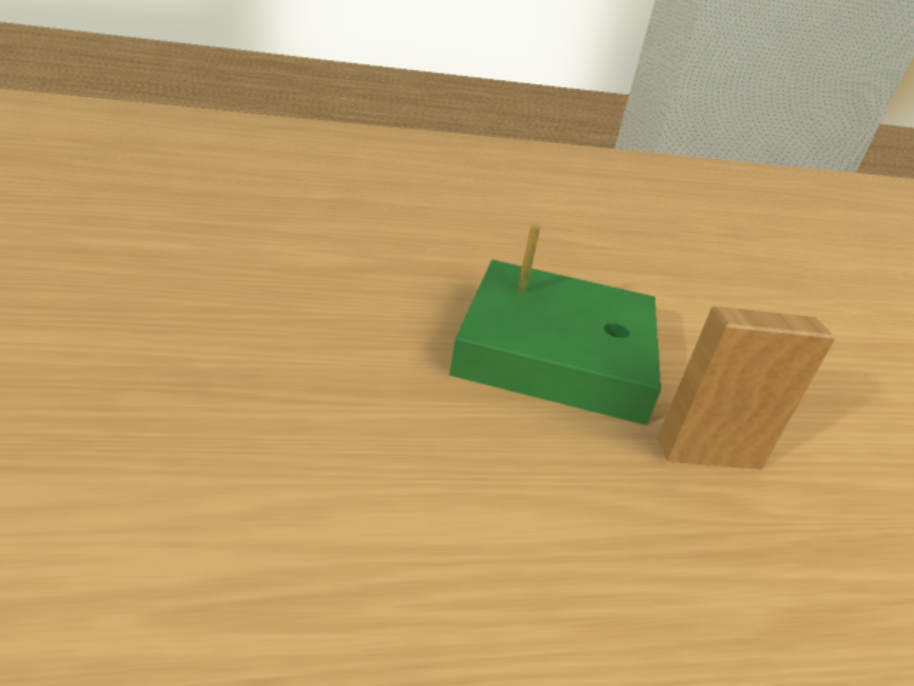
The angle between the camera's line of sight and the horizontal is 33 deg.
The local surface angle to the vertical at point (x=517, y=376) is 0 deg.
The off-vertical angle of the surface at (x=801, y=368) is 0 deg.
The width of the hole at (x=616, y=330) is 1 centimeter.
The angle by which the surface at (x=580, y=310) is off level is 0 deg.
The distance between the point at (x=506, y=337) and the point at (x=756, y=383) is 9 centimeters.
